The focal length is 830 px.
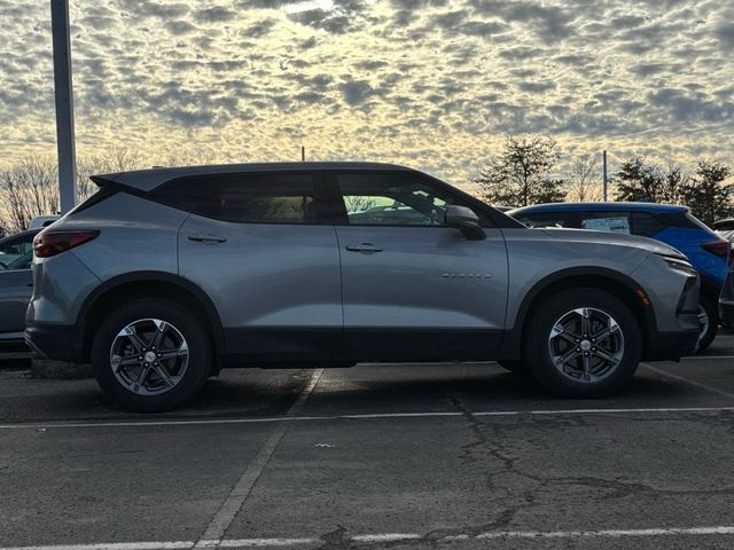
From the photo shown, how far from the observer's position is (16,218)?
4097 cm

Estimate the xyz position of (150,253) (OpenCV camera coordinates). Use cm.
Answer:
(-161, -16, 618)

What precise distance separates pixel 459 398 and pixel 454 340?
71 cm

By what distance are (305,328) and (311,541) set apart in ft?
9.28

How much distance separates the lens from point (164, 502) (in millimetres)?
4055

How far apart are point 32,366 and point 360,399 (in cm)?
375

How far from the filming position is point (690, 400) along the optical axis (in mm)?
6426

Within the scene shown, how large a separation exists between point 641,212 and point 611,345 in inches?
144

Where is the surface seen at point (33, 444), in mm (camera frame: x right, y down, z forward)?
(-2170, 1102, 5422)

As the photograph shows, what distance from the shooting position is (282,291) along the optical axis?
20.4 feet

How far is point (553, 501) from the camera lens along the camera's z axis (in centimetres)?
395

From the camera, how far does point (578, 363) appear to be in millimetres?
6434

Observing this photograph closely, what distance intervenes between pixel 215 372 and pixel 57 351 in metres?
1.17

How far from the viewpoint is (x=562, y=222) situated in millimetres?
9633

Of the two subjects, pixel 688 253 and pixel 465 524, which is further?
pixel 688 253

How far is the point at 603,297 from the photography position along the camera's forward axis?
6.43 meters

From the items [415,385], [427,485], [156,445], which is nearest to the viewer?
[427,485]

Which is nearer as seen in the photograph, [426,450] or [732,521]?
[732,521]

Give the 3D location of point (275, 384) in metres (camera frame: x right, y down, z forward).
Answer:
(-0.86, 1.03, 7.83)

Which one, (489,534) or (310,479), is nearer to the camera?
(489,534)

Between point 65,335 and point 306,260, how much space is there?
6.17ft

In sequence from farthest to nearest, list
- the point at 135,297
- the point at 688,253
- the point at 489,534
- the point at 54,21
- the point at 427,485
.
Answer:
1. the point at 54,21
2. the point at 688,253
3. the point at 135,297
4. the point at 427,485
5. the point at 489,534

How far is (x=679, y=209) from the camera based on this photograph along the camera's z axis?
9.62 meters
